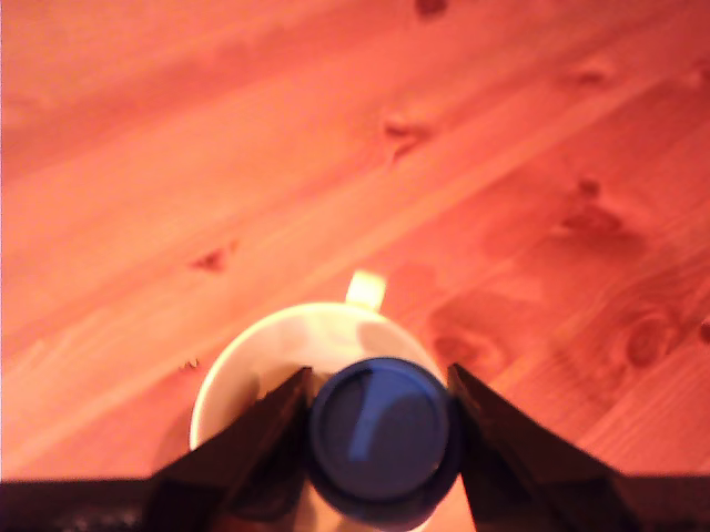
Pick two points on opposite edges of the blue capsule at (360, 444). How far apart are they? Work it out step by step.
Real size ~ 3.4 cm
Endpoints: (306, 444), (460, 444)
Size in the image = 460 - 306 = 154 px
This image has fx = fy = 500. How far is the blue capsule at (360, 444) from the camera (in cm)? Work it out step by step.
Depth = focal length * real size / size in the image = 500 * 3.4 / 154 = 11.0 cm
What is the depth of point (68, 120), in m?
0.297
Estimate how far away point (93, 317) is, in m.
0.243
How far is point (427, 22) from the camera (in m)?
0.383
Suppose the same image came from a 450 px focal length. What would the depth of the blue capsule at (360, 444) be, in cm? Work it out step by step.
Depth = focal length * real size / size in the image = 450 * 3.4 / 154 = 9.9 cm
